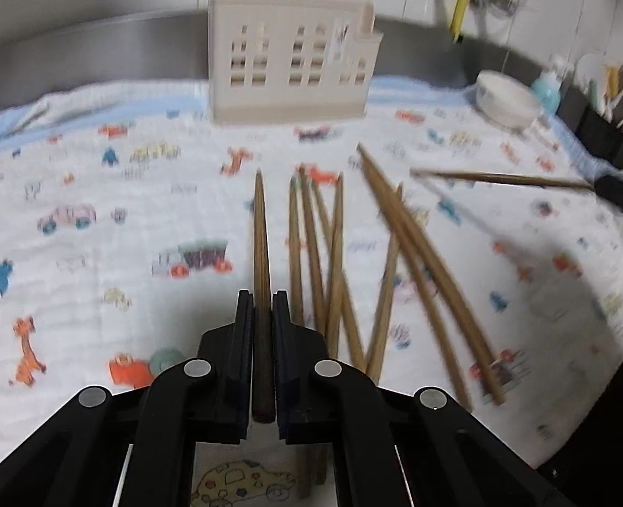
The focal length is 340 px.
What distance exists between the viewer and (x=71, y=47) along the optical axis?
0.271 m

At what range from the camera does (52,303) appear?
0.174 meters

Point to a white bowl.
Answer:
(507, 98)

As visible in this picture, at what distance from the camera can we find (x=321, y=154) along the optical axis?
12.96 inches

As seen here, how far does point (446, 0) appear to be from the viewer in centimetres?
44.9

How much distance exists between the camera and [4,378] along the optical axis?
131 mm

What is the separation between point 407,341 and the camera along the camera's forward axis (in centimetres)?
20.9

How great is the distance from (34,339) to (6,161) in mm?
239

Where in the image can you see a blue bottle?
[548, 87]

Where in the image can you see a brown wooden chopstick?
[259, 239]

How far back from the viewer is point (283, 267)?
23.1 cm

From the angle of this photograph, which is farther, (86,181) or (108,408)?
(86,181)

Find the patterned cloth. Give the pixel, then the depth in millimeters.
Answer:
[67,255], 199 millimeters

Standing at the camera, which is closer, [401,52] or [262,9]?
[262,9]

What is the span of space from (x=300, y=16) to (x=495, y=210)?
0.275m

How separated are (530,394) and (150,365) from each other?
0.248 metres

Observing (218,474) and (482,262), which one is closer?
(218,474)

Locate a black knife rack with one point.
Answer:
[614, 123]

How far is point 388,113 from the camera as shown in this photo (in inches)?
16.79

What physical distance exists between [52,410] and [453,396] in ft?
0.763

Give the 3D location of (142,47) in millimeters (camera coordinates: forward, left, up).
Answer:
(317, 197, 245)

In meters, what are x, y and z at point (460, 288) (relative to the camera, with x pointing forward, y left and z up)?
(0.243, -0.114, -0.028)
